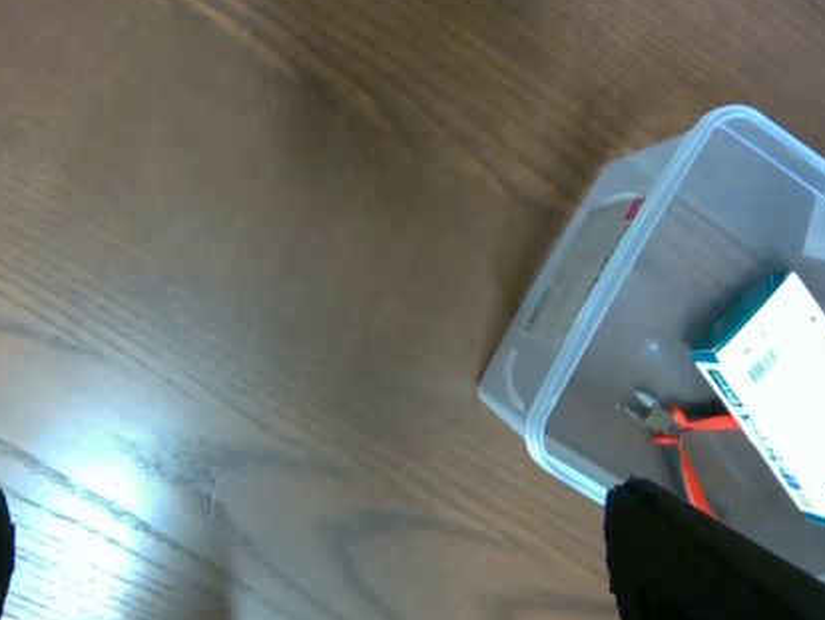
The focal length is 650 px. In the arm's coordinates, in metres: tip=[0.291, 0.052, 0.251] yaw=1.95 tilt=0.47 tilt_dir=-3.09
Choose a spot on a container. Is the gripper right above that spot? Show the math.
Container: pixel (718, 210)
Where the gripper would land: (251, 338)
Error right in the image ≈ 0.277 m
Error up in the image ≈ 0.077 m
Image right, in the arm's axes = (cos(yaw), sin(yaw)) = (cos(1.95), sin(1.95)) = (-0.370, 0.929)
Image up, in the arm's axes = (-sin(yaw), cos(yaw)) = (-0.929, -0.370)
Move = error right × image right + error up × image up = 0.277 × (-0.370, 0.929) + 0.077 × (-0.929, -0.370) = (-0.174, 0.229) m
Goal = tip + move = (0.291, 0.052) + (-0.174, 0.229) = (0.117, 0.281) m
Distance to move = √((-0.174)² + 0.229²) = 0.288 m
Lined up (within 0.02 m)? 0.288 ≥ 0.02, so no
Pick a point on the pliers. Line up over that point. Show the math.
Pliers: pixel (666, 419)
Where the gripper would land: (251, 338)
Error right in the image ≈ 0.248 m
Error up in the image ≈ -0.049 m
Image right, in the arm's axes = (cos(yaw), sin(yaw)) = (cos(1.95), sin(1.95)) = (-0.370, 0.929)
Image up, in the arm's axes = (-sin(yaw), cos(yaw)) = (-0.929, -0.370)
Move = error right × image right + error up × image up = 0.248 × (-0.370, 0.929) + (-0.049) × (-0.929, -0.370) = (-0.046, 0.249) m
Goal = tip + move = (0.291, 0.052) + (-0.046, 0.249) = (0.245, 0.301) m
Distance to move = √((-0.046)² + 0.249²) = 0.253 m
Lined up before the move (within 0.02 m)? 0.253 ≥ 0.02, so no
